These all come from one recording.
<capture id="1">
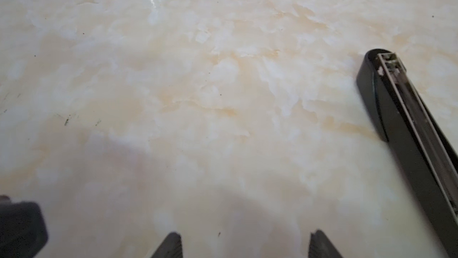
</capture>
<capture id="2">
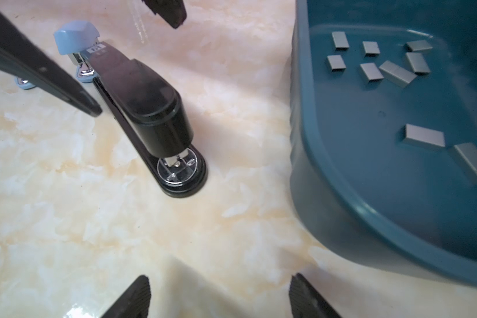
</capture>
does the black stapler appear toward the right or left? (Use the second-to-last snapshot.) right
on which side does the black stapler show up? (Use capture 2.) left
